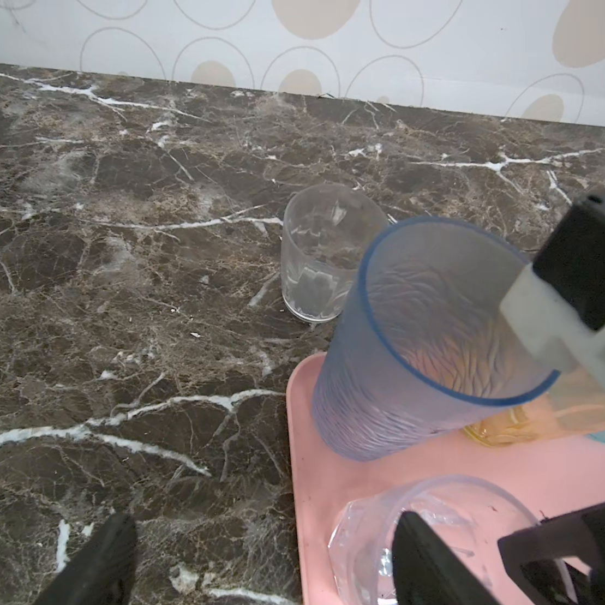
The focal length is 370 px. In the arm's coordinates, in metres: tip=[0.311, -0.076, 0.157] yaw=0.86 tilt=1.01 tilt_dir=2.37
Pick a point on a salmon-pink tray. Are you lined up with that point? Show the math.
Salmon-pink tray: at (569, 473)
Going straight down, the gripper lands at: (234, 554)
Error right in the image ≈ 0.235 m
Error up in the image ≈ 0.045 m
Image right, in the arm's axes = (cos(yaw), sin(yaw)) = (cos(0.86), sin(0.86)) = (0.652, 0.758)
Image up, in the arm's axes = (-sin(yaw), cos(yaw)) = (-0.758, 0.652)
Move = error right × image right + error up × image up = 0.235 × (0.652, 0.758) + 0.045 × (-0.758, 0.652) = (0.119, 0.207) m
New position = tip + move = (0.311, -0.076) + (0.119, 0.207) = (0.430, 0.131) m
Distance to move = √(0.119² + 0.207²) = 0.239 m
Lined up (within 0.02 m)? 0.239 ≥ 0.02, so no
